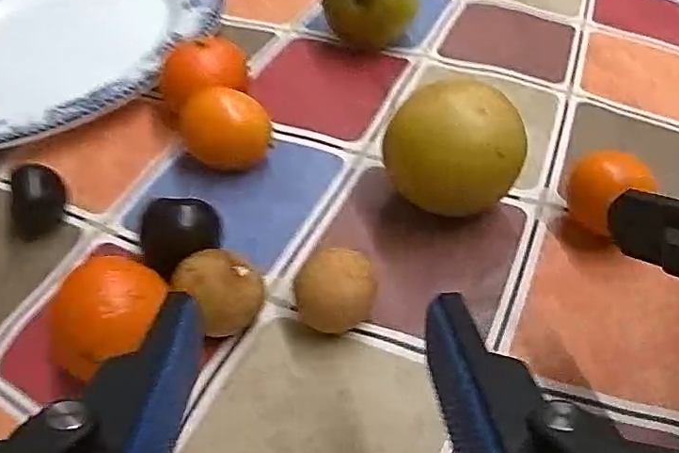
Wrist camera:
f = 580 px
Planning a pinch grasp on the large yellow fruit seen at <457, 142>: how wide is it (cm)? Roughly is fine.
5cm.
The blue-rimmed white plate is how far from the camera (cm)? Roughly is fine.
32cm.
